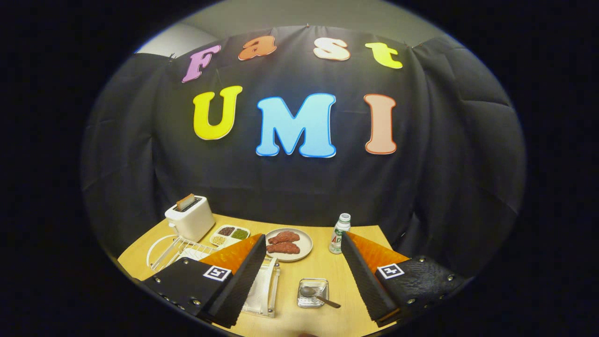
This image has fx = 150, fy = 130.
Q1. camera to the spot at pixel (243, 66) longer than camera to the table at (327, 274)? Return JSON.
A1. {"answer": true}

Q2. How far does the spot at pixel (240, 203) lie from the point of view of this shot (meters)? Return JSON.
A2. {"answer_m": 0.709}

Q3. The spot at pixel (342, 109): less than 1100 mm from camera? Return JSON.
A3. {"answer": true}

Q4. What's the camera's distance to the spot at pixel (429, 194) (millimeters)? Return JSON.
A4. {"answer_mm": 564}

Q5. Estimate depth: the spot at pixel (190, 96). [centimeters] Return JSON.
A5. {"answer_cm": 56.7}

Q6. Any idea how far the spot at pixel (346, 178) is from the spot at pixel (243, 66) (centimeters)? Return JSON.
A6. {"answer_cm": 80.5}

